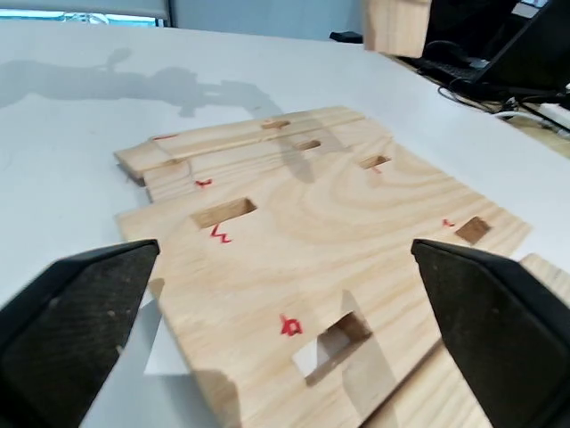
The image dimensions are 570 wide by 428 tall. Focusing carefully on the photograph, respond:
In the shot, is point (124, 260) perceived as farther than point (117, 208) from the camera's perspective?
No

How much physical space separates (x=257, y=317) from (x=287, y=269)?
1.17 inches

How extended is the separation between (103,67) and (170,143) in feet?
0.681

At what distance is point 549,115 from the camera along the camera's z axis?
476mm

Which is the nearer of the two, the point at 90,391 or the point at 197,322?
the point at 90,391

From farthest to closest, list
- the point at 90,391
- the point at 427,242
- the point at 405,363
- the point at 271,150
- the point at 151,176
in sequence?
the point at 271,150 → the point at 151,176 → the point at 405,363 → the point at 427,242 → the point at 90,391

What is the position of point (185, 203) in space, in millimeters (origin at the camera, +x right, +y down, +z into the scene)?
(-60, -16, 165)

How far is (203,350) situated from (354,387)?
0.194ft

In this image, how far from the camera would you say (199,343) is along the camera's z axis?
106 millimetres

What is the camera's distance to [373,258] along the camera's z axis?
0.151 metres

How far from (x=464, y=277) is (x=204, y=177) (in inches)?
6.46

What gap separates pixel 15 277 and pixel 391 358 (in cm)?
18.5

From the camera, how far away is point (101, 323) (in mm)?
69

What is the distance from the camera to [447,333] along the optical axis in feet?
0.264

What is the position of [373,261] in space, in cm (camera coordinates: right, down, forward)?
(4.9, 1.7, 14.8)

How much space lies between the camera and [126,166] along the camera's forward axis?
199 millimetres

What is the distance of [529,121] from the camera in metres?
0.469

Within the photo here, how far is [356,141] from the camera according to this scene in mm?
252

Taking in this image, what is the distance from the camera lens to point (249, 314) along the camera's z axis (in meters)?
0.117

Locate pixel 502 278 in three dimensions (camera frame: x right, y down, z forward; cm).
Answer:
(4.9, 1.1, 6.1)

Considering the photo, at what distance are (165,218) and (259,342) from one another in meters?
0.089

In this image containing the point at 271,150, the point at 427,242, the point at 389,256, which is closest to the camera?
the point at 427,242

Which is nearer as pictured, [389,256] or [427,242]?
[427,242]
